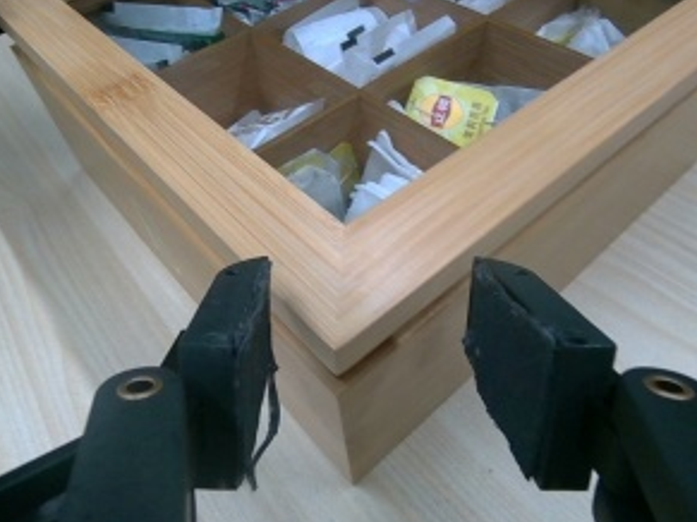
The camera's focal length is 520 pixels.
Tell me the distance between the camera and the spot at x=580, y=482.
approximately 0.076m

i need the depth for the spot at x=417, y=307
approximately 0.117m

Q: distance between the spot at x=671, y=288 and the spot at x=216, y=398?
approximately 0.210m

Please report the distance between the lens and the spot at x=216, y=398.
approximately 0.069m

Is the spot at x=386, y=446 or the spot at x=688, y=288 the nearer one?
the spot at x=386, y=446

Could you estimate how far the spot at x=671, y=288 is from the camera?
approximately 0.217m

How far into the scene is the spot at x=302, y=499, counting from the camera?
approximately 0.173m

